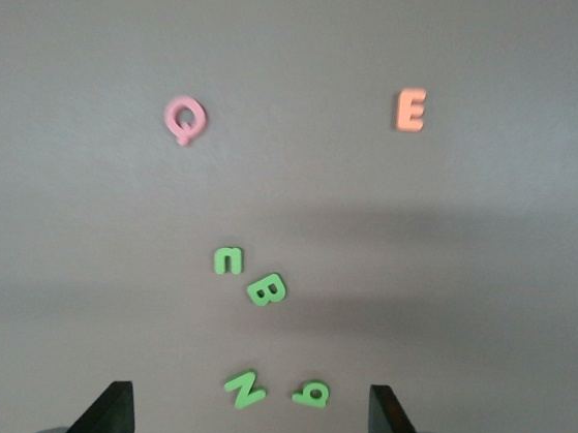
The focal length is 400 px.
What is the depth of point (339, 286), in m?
0.37
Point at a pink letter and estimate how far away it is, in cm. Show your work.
Pixel: (183, 131)
Opposite edges: (170, 103), (199, 134)
Span in pixels = √((199 − 170)² + (134 − 103)²) = 42 px
True span ≈ 3.5 cm
Depth = focal length × true span ÷ span in pixels = 400 × 3.5 ÷ 42 = 33.3 cm
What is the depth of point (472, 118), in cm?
34.2
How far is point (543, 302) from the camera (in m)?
0.37
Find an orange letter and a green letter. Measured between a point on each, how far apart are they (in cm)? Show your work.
Orange letter: at (411, 109), depth ≈ 33.5 cm
Green letter: at (268, 289), depth ≈ 36.3 cm
Gap in the image plane ≈ 19.6 cm
Depth gap = 36.3 − 33.5 = 2.8 cm
Distance = √(gap in the image plane² + depth gap²) = √(19.6² + 2.8²) = 19.8 cm
